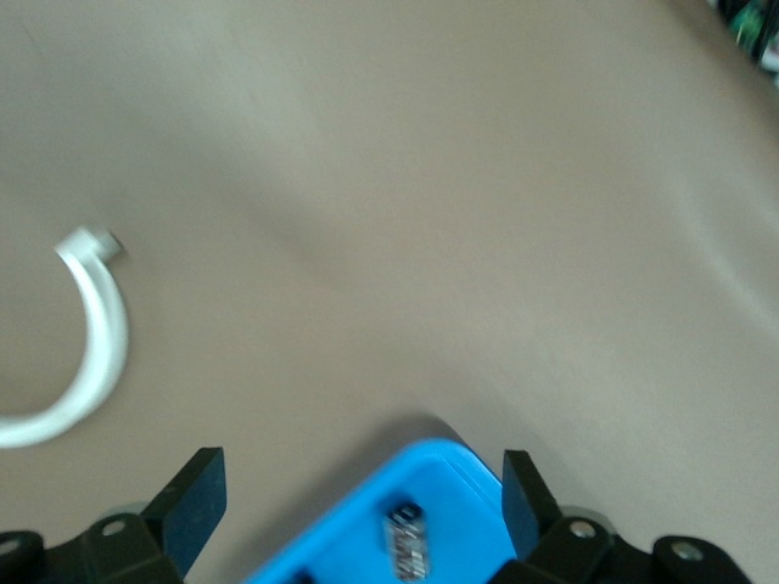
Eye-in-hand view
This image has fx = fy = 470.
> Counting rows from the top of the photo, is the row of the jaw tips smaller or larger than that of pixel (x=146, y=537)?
smaller
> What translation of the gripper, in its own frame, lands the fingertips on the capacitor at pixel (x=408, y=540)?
right by 0.021 m; down by 0.123 m; forward by 0.156 m
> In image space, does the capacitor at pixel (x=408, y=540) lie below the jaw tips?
yes
